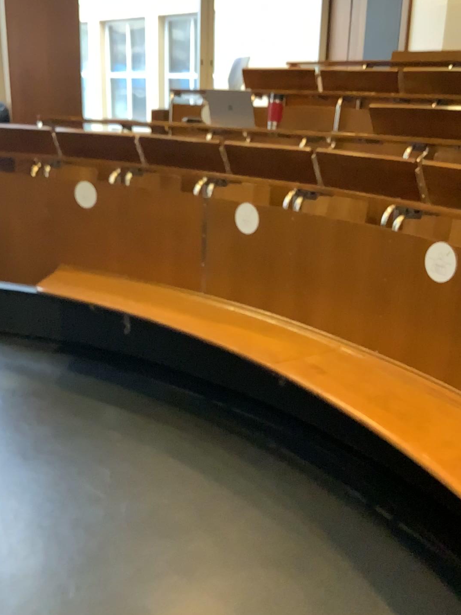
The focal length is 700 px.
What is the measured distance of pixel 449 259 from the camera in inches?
94.3

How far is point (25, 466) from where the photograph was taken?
2809 mm

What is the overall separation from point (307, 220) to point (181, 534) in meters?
1.40

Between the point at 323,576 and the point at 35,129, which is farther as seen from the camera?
the point at 35,129

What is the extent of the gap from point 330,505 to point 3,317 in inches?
100

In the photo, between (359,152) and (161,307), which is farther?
(161,307)

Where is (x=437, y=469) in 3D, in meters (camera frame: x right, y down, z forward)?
(0.59, 0.46, 1.97)

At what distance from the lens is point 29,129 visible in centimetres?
411

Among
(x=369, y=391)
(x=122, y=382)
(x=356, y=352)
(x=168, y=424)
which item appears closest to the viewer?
(x=369, y=391)

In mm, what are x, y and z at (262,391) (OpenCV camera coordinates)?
(158, 420, 3453)

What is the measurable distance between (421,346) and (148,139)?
1.87 meters

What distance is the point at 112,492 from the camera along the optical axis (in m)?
2.66

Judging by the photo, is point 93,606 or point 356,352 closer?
point 93,606

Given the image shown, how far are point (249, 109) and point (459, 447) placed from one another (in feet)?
9.15

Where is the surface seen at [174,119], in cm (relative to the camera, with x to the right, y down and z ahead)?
(-35, -117, 440)

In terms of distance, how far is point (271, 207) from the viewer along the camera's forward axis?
3179 mm

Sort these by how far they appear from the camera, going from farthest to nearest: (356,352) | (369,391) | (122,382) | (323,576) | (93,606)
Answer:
(122,382), (356,352), (369,391), (323,576), (93,606)

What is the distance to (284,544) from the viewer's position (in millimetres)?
2382

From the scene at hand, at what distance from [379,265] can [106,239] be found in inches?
66.8

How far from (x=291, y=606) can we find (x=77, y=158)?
2838 millimetres

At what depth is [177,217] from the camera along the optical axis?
354 centimetres

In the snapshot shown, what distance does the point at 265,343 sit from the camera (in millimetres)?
2929

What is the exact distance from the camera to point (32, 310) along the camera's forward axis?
4.21m
